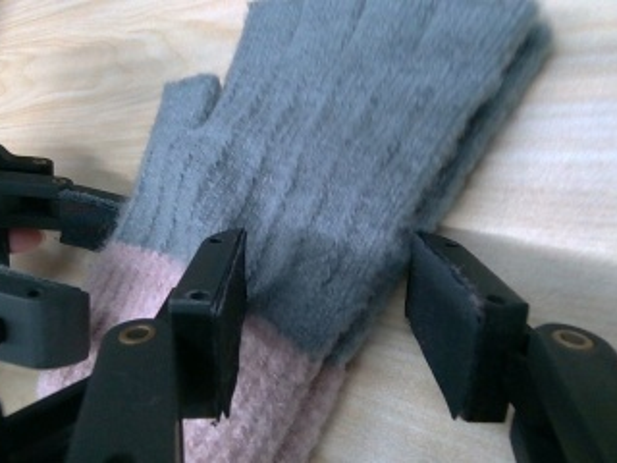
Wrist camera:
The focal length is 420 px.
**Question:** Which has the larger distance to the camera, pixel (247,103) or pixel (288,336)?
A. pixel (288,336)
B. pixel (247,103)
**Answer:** B

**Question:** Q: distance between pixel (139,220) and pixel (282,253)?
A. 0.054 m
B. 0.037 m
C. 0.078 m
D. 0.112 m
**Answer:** A

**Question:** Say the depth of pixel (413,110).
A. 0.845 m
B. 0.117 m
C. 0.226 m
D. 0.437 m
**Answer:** B

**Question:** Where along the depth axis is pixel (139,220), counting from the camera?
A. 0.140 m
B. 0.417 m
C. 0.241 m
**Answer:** A

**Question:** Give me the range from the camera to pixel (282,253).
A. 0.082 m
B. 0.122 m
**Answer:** B

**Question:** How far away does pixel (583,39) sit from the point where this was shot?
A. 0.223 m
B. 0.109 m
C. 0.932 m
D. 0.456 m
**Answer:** B

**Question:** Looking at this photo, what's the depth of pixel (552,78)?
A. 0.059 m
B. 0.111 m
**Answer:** B

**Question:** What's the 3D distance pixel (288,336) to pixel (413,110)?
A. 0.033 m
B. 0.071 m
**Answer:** B

